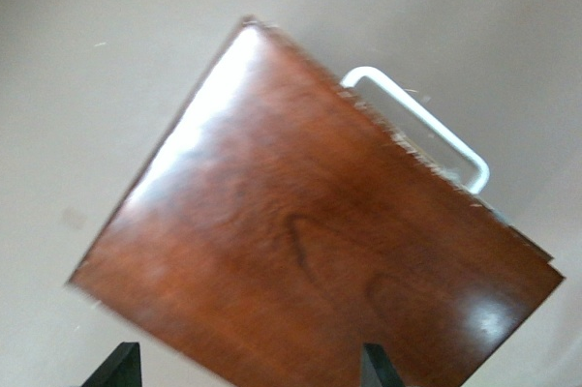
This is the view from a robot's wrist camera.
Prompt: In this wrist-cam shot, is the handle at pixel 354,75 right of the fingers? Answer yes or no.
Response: Yes.

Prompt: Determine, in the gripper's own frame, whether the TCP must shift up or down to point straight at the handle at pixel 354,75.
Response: Up.

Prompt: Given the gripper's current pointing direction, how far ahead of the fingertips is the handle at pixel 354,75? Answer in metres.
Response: ~0.328 m.

